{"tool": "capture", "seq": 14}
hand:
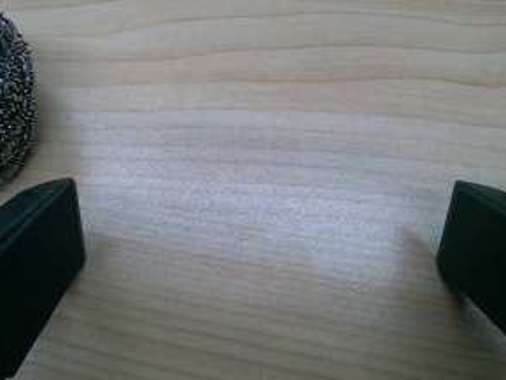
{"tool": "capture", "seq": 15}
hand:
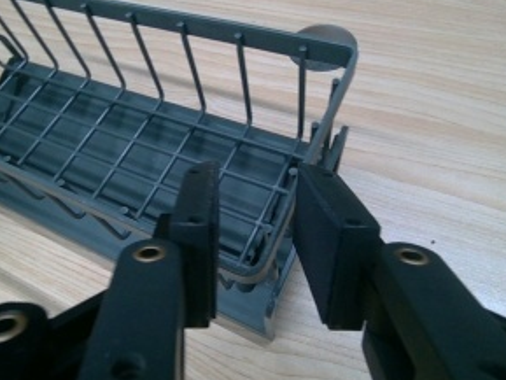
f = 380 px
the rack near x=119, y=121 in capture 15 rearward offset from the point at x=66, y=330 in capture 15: 7.0 inches
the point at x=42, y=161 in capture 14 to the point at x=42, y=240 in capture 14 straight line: 1.9 inches
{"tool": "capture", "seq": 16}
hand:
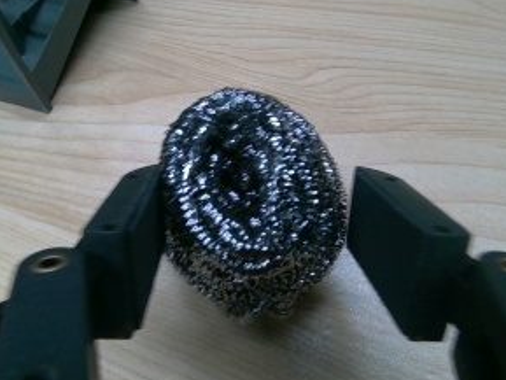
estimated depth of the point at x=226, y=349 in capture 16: 4.7 inches
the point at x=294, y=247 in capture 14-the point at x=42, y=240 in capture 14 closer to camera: the point at x=42, y=240 in capture 14
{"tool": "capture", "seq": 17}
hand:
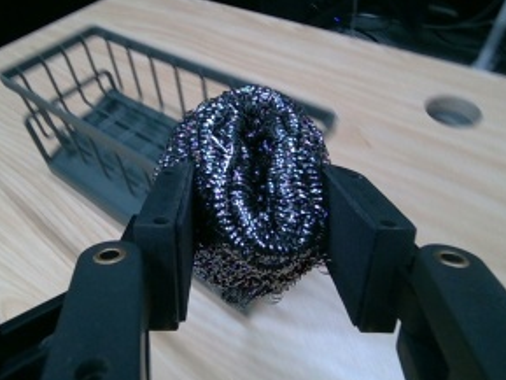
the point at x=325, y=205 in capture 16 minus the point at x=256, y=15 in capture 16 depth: -4.6 inches
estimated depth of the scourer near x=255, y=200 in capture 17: 3.7 inches
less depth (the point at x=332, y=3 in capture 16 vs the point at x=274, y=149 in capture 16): the point at x=274, y=149 in capture 16
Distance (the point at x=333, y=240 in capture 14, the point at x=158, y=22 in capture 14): 3.8 inches
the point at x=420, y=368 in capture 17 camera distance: 2.6 inches
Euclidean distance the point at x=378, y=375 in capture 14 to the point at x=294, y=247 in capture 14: 1.4 inches
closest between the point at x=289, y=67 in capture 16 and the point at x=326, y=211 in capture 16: the point at x=326, y=211 in capture 16
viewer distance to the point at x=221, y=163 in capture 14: 4.4 inches
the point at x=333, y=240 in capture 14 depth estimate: 4.2 inches
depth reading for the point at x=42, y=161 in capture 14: 4.3 inches
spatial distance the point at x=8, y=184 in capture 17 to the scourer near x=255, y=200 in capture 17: 13.0 inches
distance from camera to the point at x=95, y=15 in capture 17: 22.4 inches
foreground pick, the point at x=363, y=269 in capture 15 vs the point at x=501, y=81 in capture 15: the point at x=363, y=269 in capture 15
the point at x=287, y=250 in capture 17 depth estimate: 3.5 inches
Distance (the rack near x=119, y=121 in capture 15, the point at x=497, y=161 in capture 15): 9.0 inches
